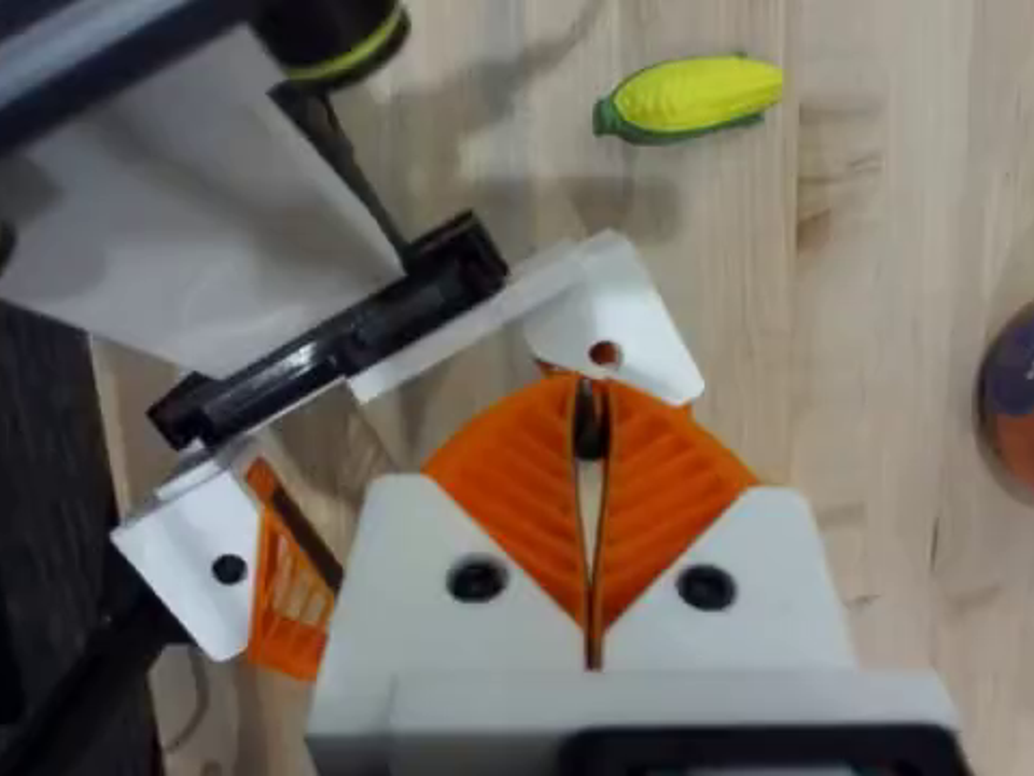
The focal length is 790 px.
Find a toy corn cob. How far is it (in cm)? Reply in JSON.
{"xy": [694, 95], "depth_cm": 36.4}
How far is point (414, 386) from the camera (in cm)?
41.0
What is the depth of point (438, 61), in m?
0.376
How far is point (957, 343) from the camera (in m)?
0.441
